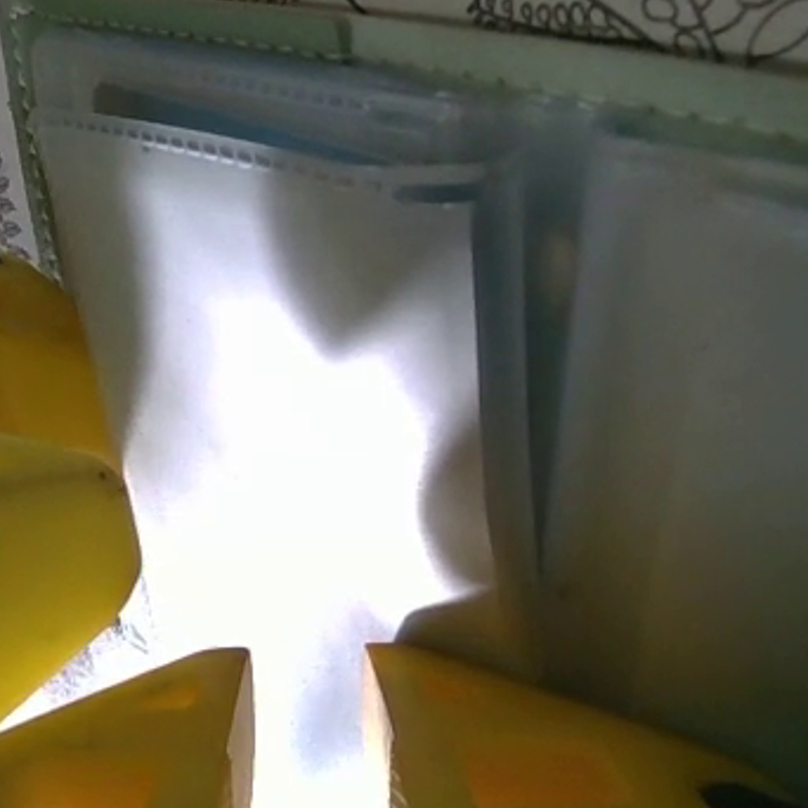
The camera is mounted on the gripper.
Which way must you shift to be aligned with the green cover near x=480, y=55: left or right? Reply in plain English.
I'm going with right.
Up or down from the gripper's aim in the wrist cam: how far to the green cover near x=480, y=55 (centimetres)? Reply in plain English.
Estimate: 6.1cm up.
